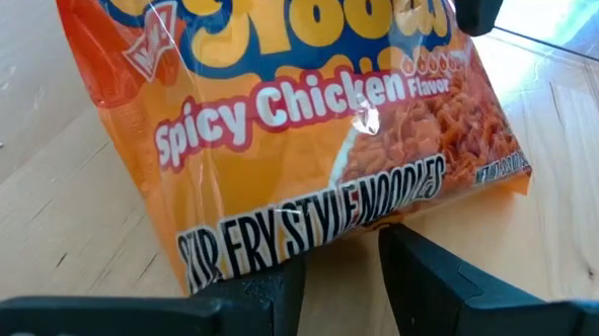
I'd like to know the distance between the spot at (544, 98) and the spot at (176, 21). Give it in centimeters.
20.5 cm
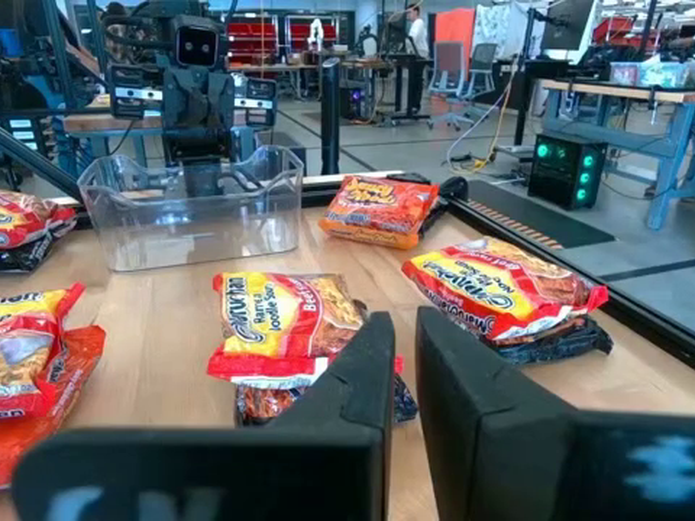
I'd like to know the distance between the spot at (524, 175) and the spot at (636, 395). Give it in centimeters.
372.1 cm
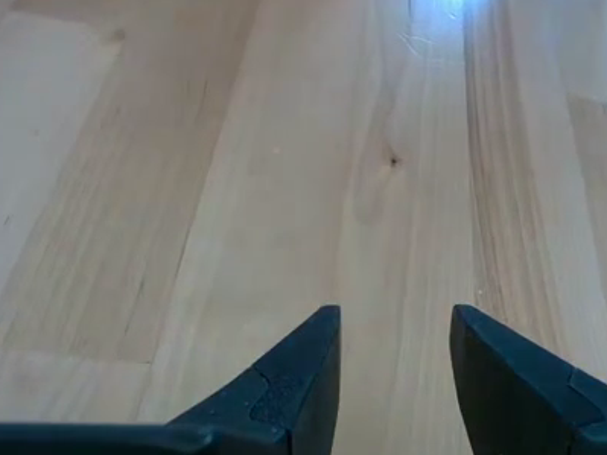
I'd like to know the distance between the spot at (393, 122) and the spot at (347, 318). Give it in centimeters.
8.5 cm
